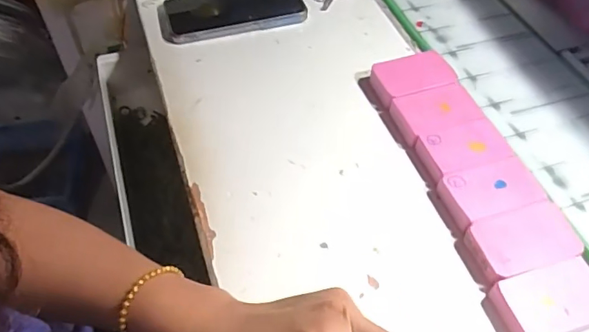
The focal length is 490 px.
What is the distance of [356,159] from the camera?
411 millimetres

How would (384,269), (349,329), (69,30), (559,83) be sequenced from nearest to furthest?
1. (349,329)
2. (384,269)
3. (559,83)
4. (69,30)

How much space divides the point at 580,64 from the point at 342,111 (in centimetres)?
25.0

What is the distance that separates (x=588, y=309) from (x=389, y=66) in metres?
0.25

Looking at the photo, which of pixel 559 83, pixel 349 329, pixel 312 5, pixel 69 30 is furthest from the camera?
pixel 69 30

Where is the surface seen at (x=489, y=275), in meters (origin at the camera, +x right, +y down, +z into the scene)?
(0.136, 0.076, 0.342)

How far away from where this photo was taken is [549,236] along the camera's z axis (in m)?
0.35

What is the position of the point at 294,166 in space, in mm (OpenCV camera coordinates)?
(0, 1, 408)

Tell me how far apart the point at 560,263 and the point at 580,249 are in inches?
0.82

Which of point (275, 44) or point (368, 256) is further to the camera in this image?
point (275, 44)

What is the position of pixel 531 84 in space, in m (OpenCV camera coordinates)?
(0.222, -0.076, 0.461)

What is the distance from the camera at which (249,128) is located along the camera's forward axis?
0.44 m

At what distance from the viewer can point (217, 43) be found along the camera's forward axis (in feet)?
1.65

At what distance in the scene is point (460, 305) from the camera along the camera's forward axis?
339 mm

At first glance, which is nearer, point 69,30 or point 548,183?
point 548,183

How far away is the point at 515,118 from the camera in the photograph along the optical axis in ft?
1.42

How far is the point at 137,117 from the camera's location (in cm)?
57.3

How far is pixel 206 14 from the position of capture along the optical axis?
0.58 meters

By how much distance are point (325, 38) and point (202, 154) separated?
0.625 feet

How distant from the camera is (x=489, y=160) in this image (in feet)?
1.27

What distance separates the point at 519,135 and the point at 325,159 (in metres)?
0.17

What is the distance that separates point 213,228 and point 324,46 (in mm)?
234

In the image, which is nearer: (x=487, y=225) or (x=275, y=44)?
(x=487, y=225)
